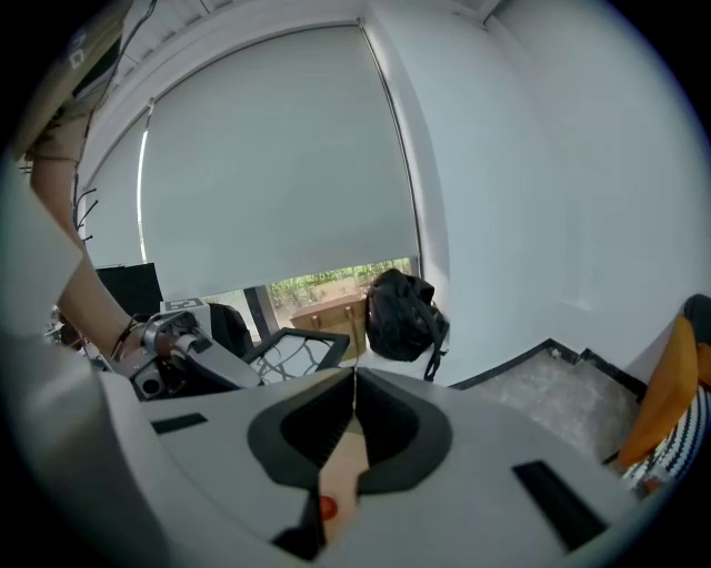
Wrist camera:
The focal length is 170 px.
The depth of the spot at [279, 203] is 66.4 cm.
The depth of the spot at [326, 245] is 72.1 cm.
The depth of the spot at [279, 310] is 94.1 cm.
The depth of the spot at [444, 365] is 68.5 cm.
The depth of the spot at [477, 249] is 56.1 cm.
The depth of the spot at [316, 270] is 74.1 cm.
